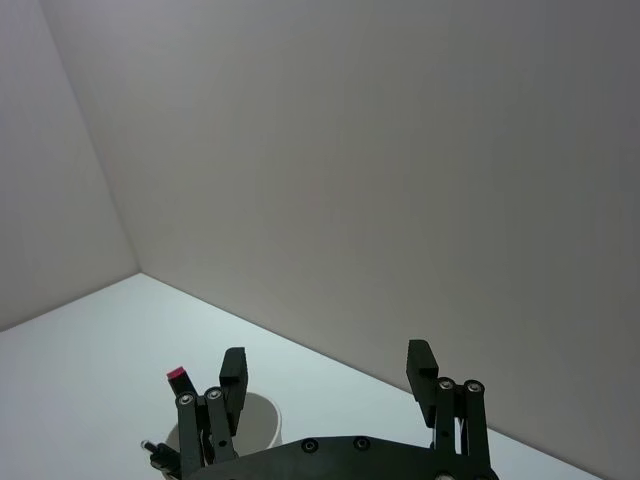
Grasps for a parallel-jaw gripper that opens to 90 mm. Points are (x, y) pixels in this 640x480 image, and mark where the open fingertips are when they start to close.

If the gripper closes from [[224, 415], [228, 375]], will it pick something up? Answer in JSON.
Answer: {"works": false, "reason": "misses"}

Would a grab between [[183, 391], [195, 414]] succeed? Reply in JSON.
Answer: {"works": true}

